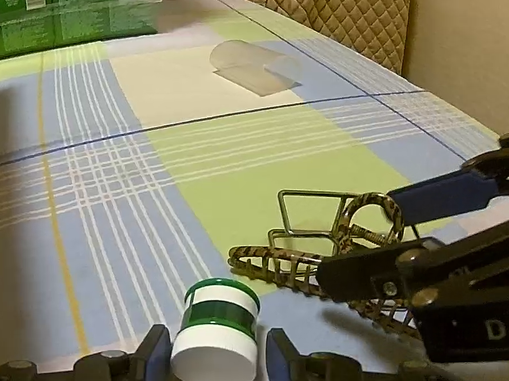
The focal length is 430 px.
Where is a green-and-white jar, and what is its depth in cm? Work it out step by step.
Location: (216, 351)
Edge pixels: (179, 332), (255, 336)
Span in the image = sqrt((255 - 179)^2 + (336 - 332)^2) = 76 px
True span ≈ 2.6 cm
Distance from the camera = focal length * true span / span in the image = 430 * 2.6 / 76 = 14.7 cm
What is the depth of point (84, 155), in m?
0.283
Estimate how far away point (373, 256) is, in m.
0.140
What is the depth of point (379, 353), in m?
0.172
